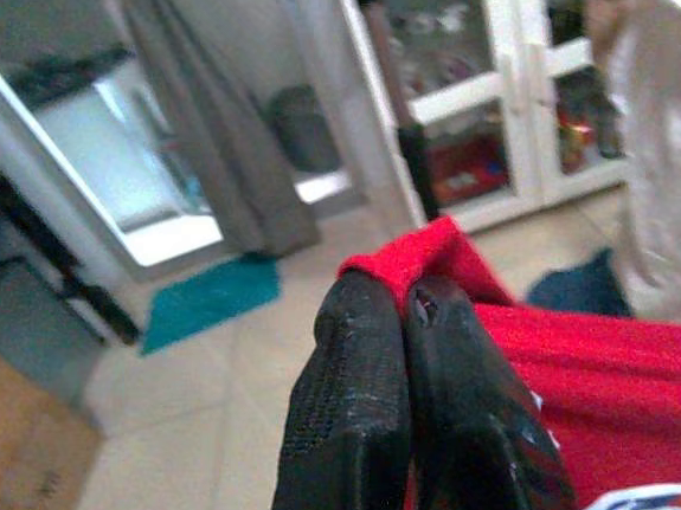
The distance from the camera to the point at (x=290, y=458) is 6.1 centimetres.
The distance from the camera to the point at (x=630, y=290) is 72.8 centimetres.
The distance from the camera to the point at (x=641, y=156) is 62.8 centimetres.
